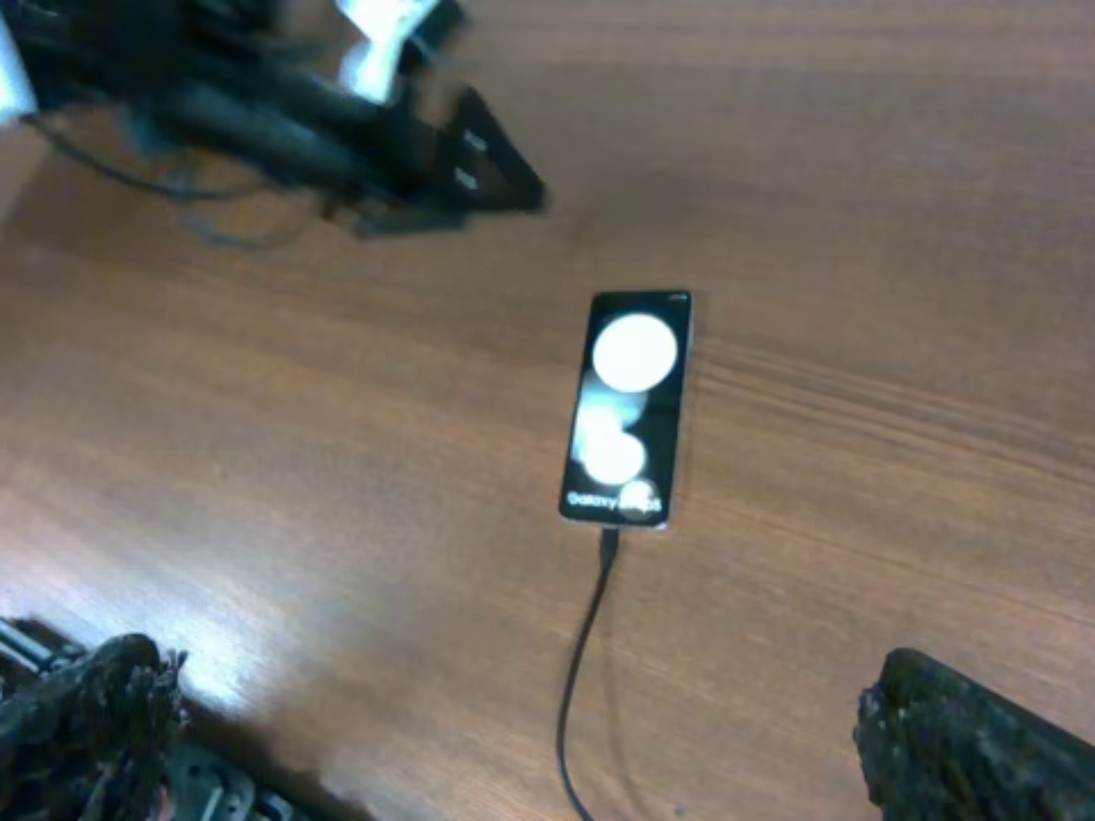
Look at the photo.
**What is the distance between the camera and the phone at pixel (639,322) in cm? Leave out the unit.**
50.5

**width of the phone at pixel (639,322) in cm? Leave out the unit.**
6.8

